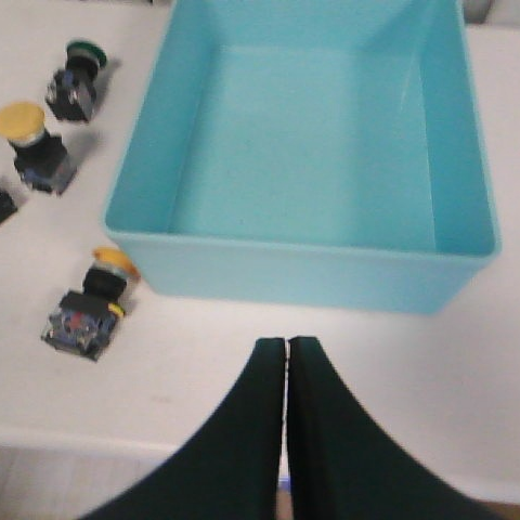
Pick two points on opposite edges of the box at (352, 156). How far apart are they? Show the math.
Actual span ≈ 23.9 cm
Opposite edges: (125, 156), (483, 156)
Span in the image = 483 - 125 = 358 px
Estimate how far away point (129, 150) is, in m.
0.355
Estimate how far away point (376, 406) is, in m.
0.371
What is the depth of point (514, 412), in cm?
37.0
